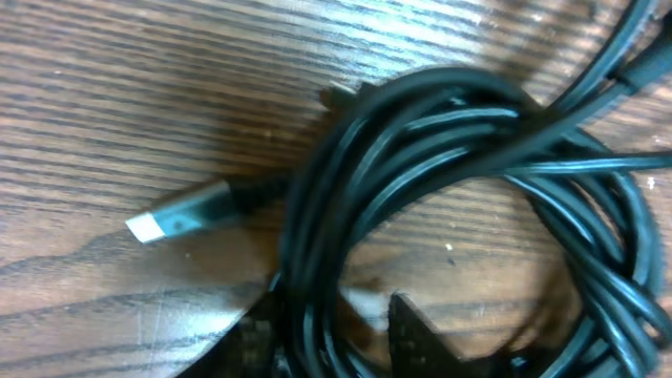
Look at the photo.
What distance is the spot at pixel (48,166) from the camera at?
8.6cm
quick q: the spot at pixel (179,112) under 5.8cm from the cam? True or false?
false
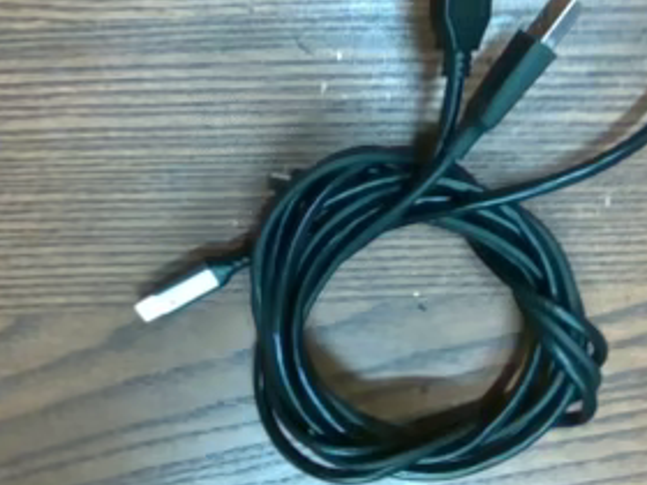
What distance is the spot at pixel (352,218) from the camera at?
23.0cm
quick q: the spot at pixel (551,463) under 40cm from the cam? True or false?
true
